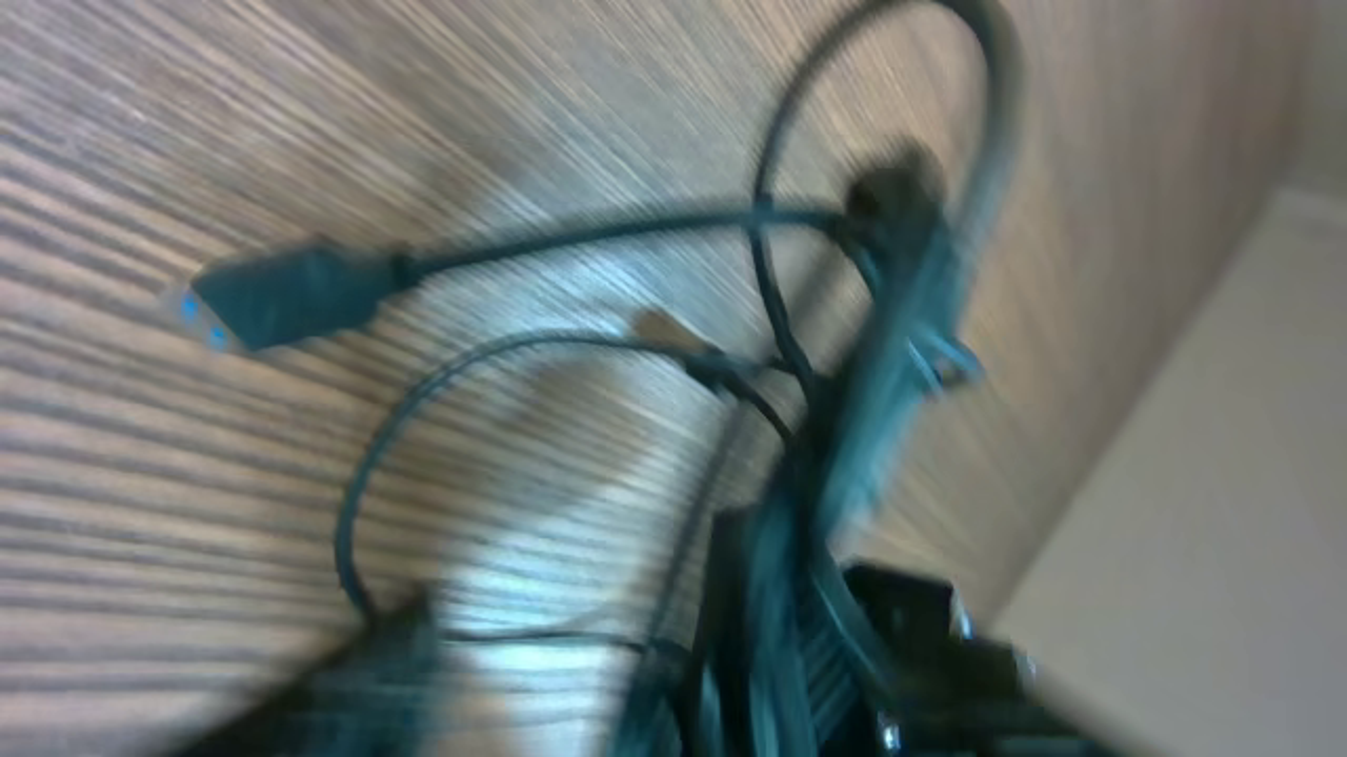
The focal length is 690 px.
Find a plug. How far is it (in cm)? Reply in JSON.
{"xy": [287, 295], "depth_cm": 15.8}
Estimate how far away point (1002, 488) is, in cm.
54.5
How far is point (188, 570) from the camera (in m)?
0.171
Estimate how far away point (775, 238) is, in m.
0.255
